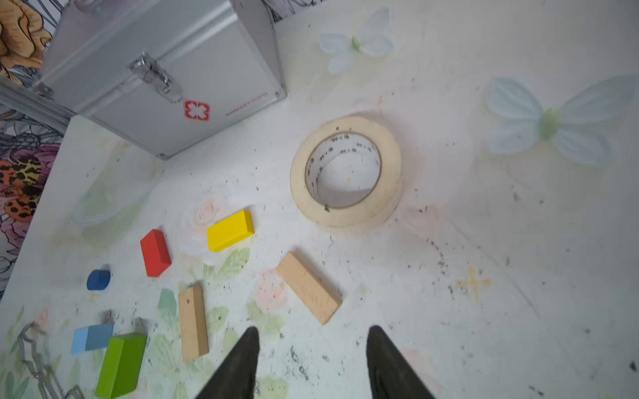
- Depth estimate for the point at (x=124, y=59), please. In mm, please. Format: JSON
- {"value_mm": 249}
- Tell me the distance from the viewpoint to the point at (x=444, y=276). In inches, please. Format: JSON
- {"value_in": 7.9}
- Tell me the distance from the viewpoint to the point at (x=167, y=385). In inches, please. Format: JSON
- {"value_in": 10.7}
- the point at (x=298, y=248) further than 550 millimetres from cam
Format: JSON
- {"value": false}
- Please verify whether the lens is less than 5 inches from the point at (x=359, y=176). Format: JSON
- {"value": false}
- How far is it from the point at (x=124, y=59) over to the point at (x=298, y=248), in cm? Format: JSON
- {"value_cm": 27.7}
